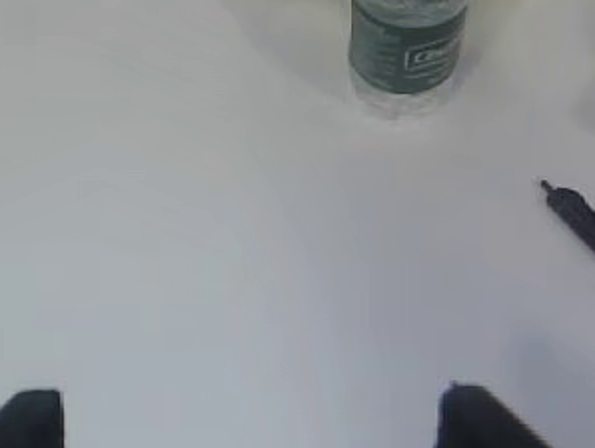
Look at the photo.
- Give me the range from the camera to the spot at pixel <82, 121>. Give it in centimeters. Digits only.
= 56.4
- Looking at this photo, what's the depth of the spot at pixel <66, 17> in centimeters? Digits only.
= 60.5
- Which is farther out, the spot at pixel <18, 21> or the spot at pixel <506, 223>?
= spot at pixel <18, 21>
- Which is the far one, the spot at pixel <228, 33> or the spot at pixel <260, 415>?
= spot at pixel <228, 33>
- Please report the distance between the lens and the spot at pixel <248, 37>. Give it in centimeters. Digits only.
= 59.3
